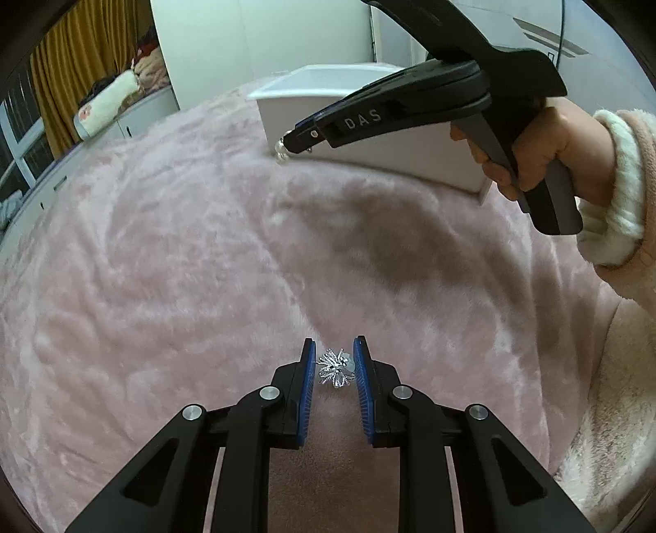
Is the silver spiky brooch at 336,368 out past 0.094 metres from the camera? Yes.
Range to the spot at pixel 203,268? It's 0.190 metres away.
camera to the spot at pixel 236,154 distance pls Its depth is about 0.306 metres.
